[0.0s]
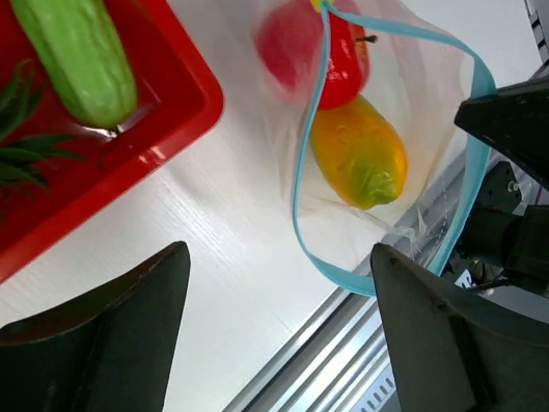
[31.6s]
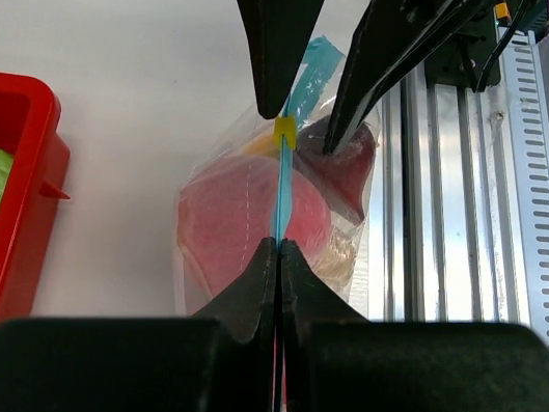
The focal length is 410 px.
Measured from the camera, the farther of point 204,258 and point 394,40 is point 204,258.
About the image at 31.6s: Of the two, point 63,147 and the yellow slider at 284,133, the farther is point 63,147.
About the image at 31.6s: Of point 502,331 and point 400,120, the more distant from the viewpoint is point 400,120.
